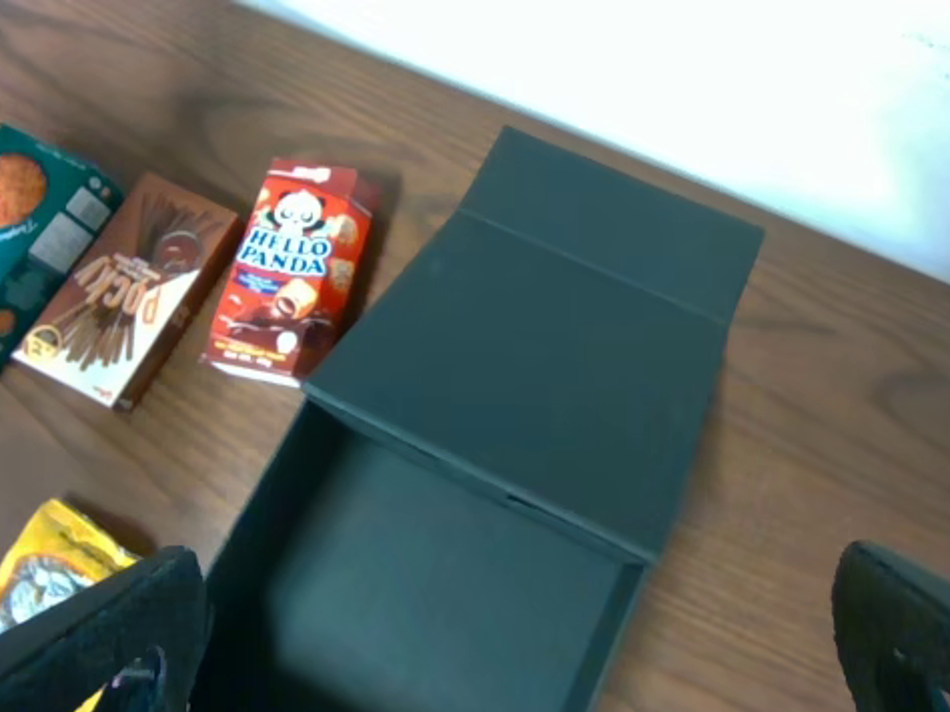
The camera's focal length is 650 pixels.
Before grasping the yellow snack bag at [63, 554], does the gripper need to go left?
Answer:
Yes
Euclidean distance, fingertips → the Hello Panda pack, in cm?
Answer:
Roughly 33.5 centimeters
left or right to line up w/ the brown stick-biscuit box at [103, 337]?
Answer:
Left
